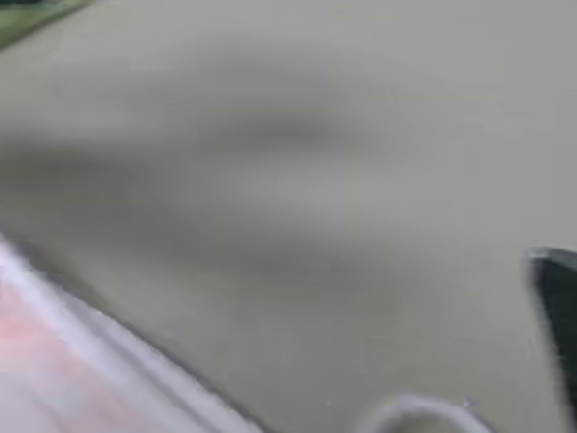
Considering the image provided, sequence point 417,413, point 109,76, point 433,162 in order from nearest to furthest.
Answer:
1. point 417,413
2. point 433,162
3. point 109,76

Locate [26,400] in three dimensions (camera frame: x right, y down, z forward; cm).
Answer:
(-7.0, 4.9, 21.3)

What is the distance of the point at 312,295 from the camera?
0.23 meters

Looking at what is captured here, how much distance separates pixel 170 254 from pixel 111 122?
0.340ft

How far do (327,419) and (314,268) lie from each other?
0.06 metres

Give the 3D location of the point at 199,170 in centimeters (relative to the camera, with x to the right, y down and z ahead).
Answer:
(-3.2, -1.7, 29.8)

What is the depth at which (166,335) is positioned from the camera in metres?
0.23

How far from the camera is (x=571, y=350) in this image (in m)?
0.10

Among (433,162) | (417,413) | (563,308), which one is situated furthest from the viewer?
(433,162)

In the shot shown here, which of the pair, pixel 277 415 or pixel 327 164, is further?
pixel 327 164

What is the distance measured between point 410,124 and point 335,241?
0.205ft

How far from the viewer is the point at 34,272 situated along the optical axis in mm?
259

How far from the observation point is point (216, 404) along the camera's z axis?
19.9cm

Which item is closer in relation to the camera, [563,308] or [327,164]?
[563,308]

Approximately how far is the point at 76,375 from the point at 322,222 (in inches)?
3.50

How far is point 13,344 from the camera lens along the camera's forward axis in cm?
23.0

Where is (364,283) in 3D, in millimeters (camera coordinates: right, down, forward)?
(20, 18, 232)

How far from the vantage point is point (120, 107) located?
35.3 centimetres

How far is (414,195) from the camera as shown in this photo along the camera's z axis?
0.26 meters

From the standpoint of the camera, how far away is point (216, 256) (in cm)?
25.6

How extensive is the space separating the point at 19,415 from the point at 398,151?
0.15 metres

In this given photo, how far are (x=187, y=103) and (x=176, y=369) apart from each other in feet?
0.49
